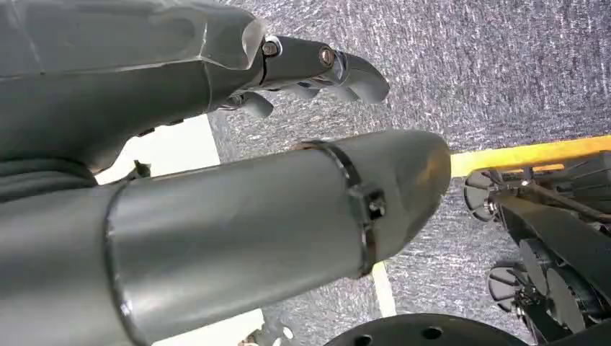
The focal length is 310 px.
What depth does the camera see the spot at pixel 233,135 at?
It's about 99.1 centimetres away.
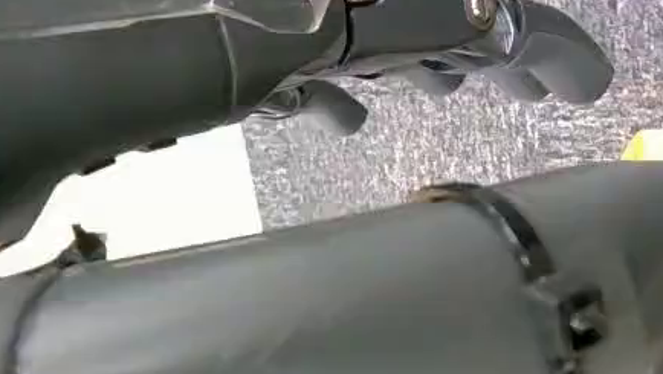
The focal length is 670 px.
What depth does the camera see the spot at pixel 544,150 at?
It's about 67.0 centimetres away.
